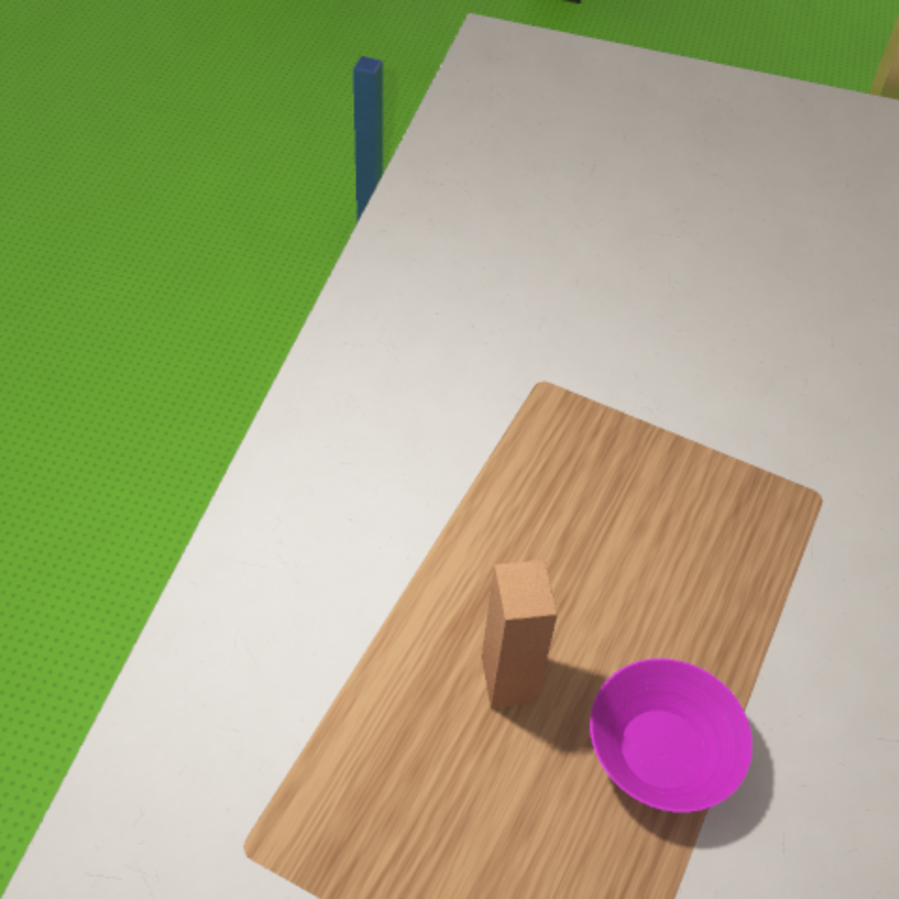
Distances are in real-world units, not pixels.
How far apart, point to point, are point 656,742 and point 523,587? Roughly 23 cm.
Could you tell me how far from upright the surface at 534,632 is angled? Roughly 0°.
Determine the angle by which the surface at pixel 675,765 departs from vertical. Roughly 90°.
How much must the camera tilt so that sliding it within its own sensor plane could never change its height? Roughly 38°.
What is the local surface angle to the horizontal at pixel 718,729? Roughly 48°.
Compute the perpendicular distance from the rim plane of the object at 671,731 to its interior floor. Roughly 4 cm.
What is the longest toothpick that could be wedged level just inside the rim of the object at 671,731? Roughly 15 cm.
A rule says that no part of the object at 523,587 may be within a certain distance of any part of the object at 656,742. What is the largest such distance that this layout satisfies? Roughly 5 cm.
